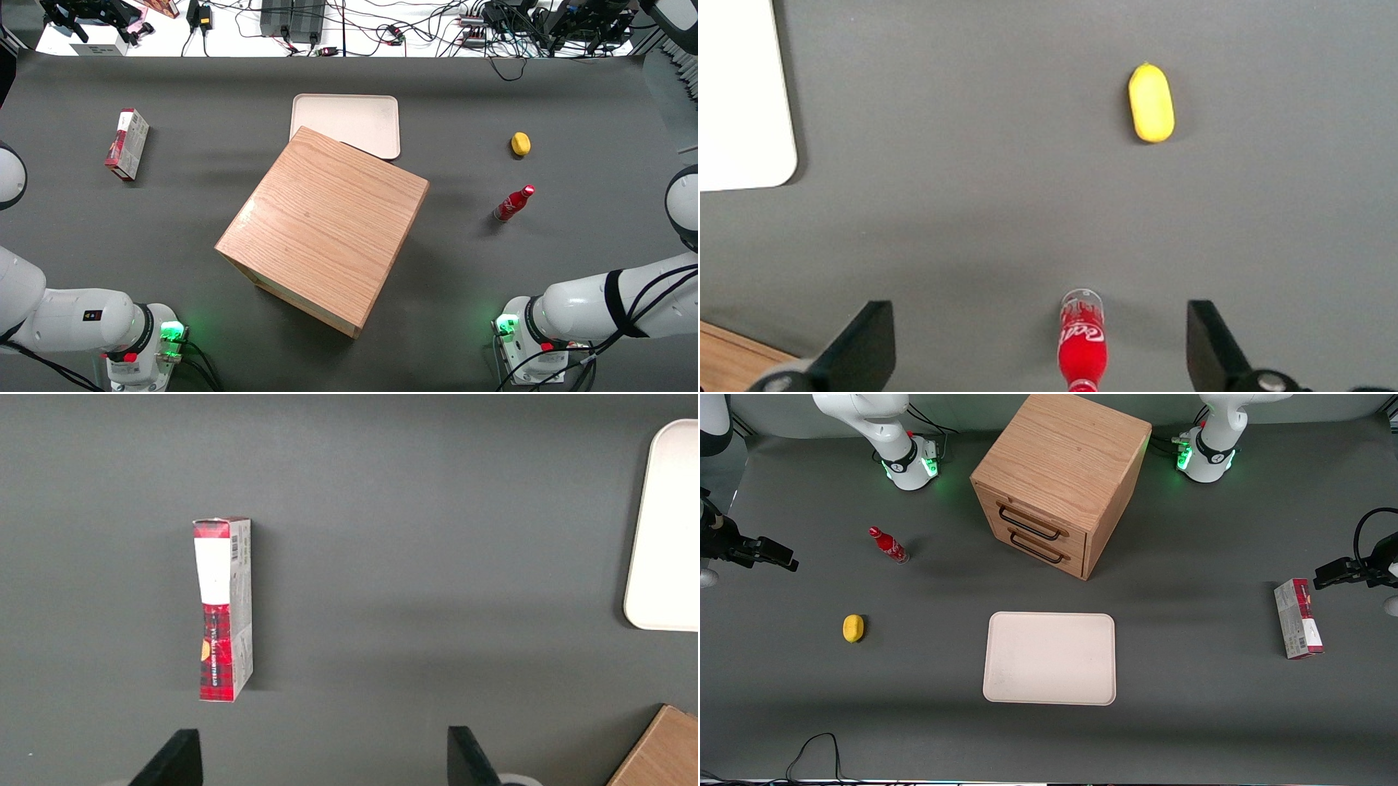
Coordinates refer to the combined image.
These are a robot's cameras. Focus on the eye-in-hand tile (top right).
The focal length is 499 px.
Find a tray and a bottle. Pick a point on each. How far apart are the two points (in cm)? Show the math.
Tray: pixel (713, 75), depth ~ 57.3 cm
Bottle: pixel (1083, 354), depth ~ 49.8 cm
Difference in the image plane ~ 51.7 cm
Depth difference = 57.3 - 49.8 = 7.5 cm
Total distance = sqrt(difference in the image plane**2 + depth difference**2) = sqrt(51.7**2 + 7.5**2) = 52.2 cm
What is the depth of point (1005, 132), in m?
0.59
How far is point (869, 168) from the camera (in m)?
0.59
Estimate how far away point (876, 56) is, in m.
0.57
